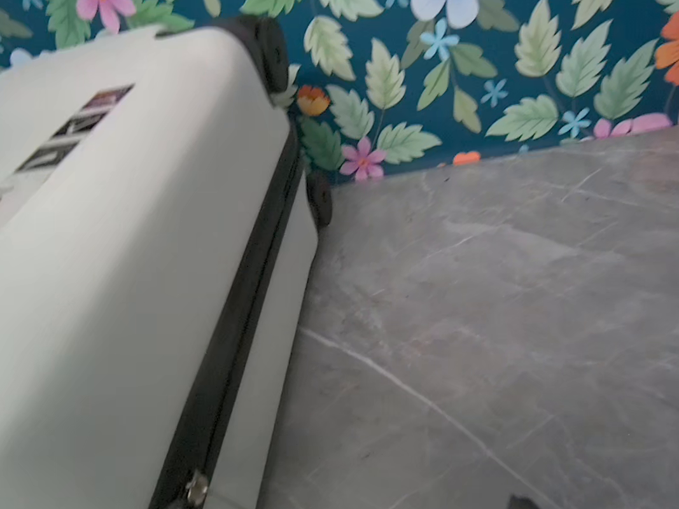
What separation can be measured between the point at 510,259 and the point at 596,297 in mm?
76

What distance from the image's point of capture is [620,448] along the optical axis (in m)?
0.25

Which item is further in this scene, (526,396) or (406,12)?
(406,12)

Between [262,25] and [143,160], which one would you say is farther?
[262,25]

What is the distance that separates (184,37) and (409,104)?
0.29m

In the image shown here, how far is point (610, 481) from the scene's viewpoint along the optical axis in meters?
0.24

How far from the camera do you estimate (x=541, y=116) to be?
496 millimetres

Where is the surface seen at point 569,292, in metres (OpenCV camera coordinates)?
(0.188, 0.030, 0.344)

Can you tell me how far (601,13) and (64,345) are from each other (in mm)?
513

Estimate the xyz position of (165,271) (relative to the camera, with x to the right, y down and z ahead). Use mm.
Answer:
(-80, 8, 201)

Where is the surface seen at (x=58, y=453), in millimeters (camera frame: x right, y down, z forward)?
(-93, 62, 140)

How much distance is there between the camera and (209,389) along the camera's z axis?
0.21m

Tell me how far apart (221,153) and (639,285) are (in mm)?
325

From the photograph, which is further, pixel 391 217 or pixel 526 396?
pixel 391 217

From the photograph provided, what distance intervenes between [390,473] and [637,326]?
206mm

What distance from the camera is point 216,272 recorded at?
0.24m

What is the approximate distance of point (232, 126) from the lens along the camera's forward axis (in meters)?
0.28

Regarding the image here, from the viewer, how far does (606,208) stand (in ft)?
1.31

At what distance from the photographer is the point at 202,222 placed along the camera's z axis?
9.17 inches

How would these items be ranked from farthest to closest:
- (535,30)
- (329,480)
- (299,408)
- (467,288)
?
1. (535,30)
2. (467,288)
3. (299,408)
4. (329,480)

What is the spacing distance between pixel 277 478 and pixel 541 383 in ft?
0.64

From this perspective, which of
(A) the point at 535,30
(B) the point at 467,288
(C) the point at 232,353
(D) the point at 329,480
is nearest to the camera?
(C) the point at 232,353

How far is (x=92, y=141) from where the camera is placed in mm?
214
